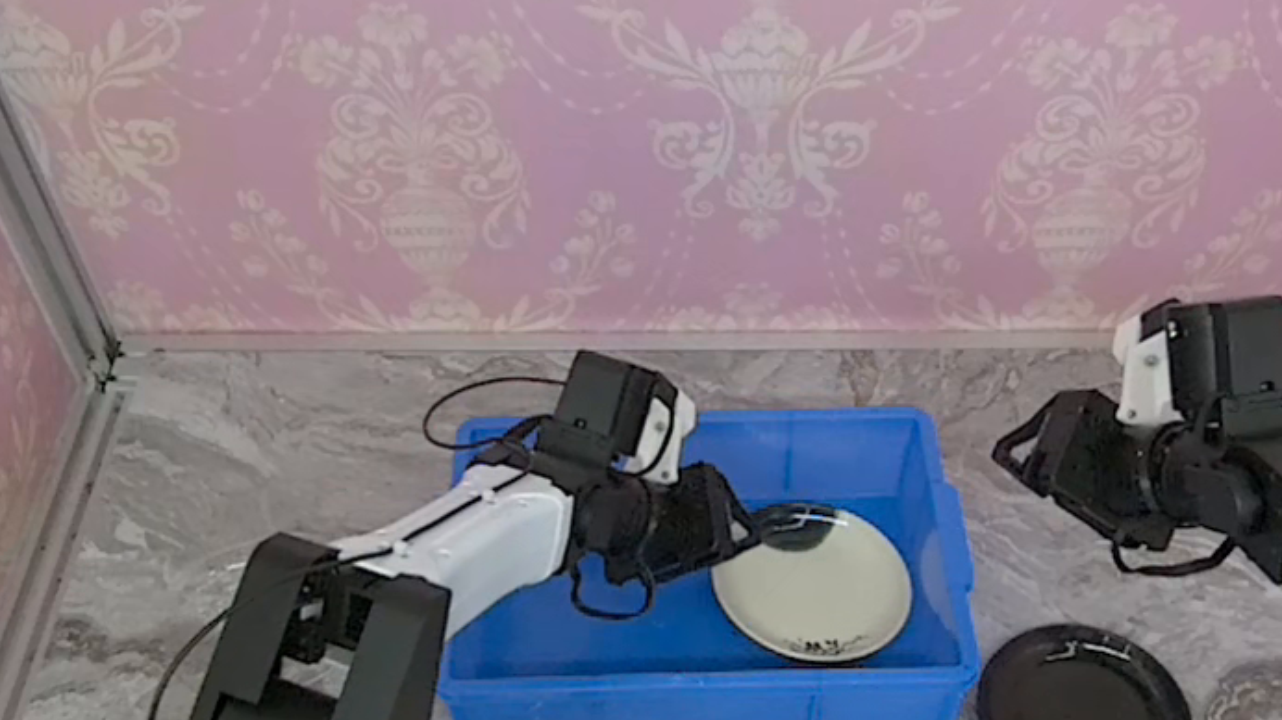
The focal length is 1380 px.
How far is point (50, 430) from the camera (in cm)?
122.5
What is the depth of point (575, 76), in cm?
106.4
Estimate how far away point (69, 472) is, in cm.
120.8
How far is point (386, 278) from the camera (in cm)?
121.8
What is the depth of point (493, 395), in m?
0.945
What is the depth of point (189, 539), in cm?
110.6
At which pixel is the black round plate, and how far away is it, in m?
(1086, 719), 0.964 m
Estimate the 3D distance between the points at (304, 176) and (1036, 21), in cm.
59.5
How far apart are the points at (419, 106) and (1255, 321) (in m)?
0.658
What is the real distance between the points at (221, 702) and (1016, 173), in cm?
78.9
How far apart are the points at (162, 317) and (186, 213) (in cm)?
13.3
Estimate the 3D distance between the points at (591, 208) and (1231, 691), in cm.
63.2
